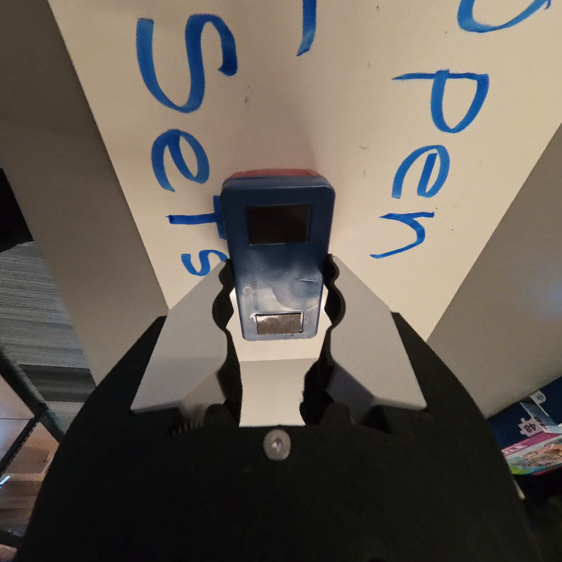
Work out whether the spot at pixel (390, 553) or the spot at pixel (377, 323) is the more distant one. The spot at pixel (377, 323)
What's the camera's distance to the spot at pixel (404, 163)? ~13.0 cm
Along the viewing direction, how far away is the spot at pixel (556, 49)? ~10.4 cm
